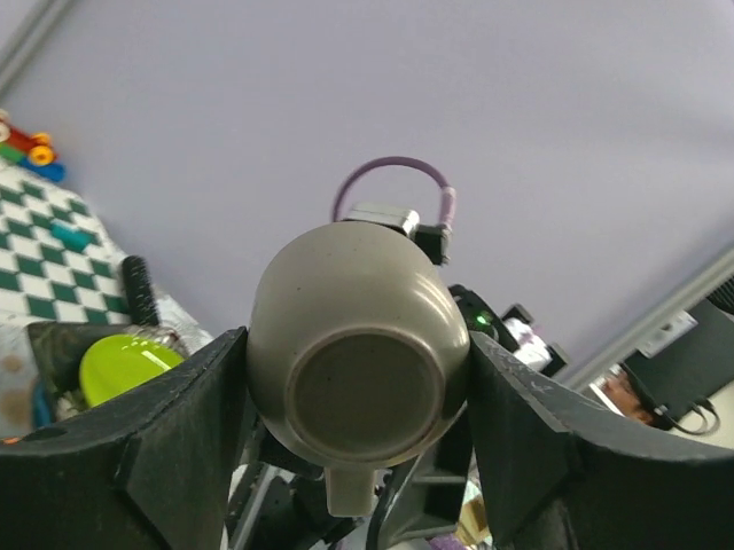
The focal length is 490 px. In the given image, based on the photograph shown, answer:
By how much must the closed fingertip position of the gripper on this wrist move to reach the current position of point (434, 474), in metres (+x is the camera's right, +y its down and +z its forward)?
(0.035, 0.073, 0.081)

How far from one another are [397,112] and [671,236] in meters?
0.49

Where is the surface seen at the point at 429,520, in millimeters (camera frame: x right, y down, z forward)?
(29, 114, 227)

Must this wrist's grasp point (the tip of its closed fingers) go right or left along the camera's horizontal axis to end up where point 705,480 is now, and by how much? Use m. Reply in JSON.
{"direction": "right", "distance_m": 0.035}

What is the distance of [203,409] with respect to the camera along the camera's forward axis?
0.10 meters

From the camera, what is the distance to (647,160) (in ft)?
2.57

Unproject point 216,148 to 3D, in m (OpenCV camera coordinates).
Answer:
(-0.249, -0.208, 0.811)

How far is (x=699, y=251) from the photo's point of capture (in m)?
0.81

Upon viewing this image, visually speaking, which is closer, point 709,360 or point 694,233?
point 694,233

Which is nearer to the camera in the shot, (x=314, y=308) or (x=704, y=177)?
(x=314, y=308)

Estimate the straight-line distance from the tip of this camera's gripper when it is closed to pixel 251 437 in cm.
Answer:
14.4

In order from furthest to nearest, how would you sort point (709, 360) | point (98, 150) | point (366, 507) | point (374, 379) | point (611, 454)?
point (709, 360) → point (98, 150) → point (366, 507) → point (374, 379) → point (611, 454)

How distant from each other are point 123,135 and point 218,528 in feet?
2.77

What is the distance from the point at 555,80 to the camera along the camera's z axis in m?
0.77

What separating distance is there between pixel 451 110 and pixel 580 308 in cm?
39.8

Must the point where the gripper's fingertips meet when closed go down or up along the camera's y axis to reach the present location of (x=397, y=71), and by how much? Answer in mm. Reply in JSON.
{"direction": "up", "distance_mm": 339}

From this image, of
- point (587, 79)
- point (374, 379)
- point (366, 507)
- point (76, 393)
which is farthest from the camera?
point (587, 79)

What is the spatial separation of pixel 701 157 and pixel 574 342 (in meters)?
0.35

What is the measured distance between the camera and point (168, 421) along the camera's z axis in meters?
0.08

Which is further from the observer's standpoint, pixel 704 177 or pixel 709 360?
pixel 709 360

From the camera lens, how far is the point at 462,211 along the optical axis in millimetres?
814

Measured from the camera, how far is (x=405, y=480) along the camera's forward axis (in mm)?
197

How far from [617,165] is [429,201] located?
30.4 centimetres

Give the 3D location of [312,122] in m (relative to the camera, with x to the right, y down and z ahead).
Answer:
(-0.088, -0.246, 0.796)

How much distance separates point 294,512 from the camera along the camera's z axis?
22.21 inches

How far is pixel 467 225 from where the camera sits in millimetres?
819

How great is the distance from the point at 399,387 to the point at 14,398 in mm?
516
